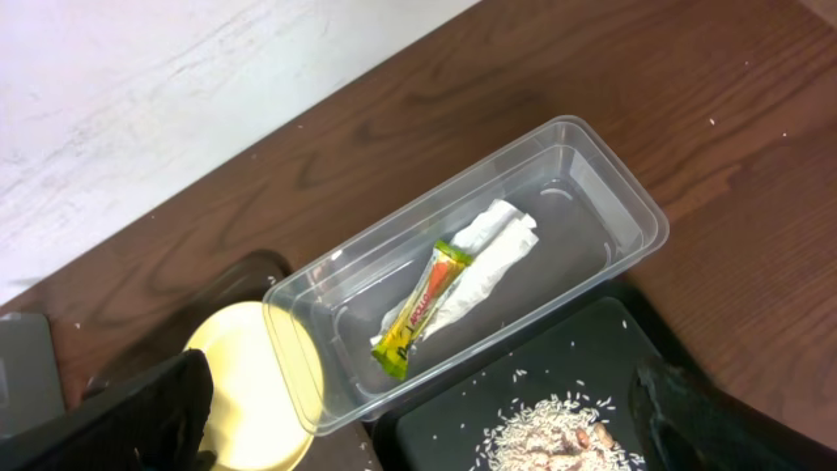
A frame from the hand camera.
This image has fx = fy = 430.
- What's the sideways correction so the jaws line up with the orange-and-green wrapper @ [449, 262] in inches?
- 1.3 inches right
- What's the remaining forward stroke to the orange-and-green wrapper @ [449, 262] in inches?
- about 11.9 inches
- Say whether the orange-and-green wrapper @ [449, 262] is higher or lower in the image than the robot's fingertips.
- higher
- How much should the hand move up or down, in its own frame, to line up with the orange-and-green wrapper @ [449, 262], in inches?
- 5.1 inches down
